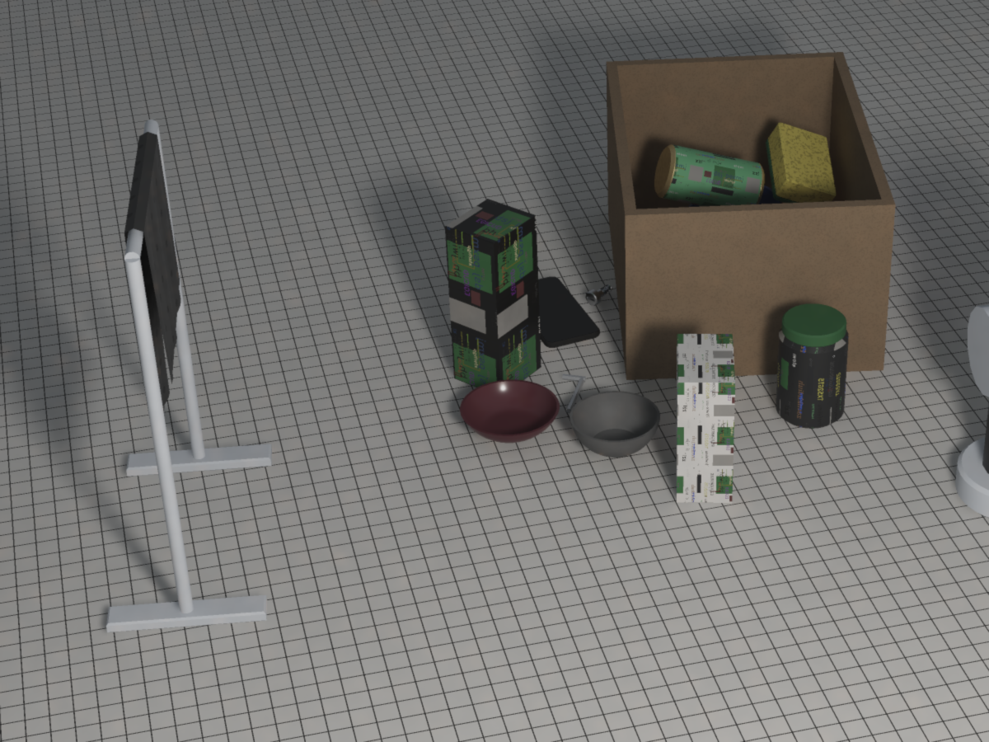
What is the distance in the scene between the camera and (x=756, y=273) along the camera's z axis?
94.65 inches

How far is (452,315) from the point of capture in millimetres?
2448

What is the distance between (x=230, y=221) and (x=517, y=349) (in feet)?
1.86

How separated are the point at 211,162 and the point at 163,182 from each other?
862 mm

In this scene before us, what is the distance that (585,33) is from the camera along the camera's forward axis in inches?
129.74

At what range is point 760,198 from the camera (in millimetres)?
2600

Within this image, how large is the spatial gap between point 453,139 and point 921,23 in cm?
79.1

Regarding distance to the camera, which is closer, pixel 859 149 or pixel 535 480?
pixel 535 480

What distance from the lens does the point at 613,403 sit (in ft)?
7.86

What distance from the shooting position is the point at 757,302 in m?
2.42

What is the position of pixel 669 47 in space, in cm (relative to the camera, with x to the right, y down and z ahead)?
(26.7, -49.3, 324.0)

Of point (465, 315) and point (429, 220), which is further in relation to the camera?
point (429, 220)

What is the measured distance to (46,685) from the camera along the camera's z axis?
207.6cm

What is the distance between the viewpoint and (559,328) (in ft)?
8.42

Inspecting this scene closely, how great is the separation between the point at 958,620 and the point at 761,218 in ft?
1.70

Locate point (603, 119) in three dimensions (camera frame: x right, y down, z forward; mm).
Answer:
(157, -361, 3048)
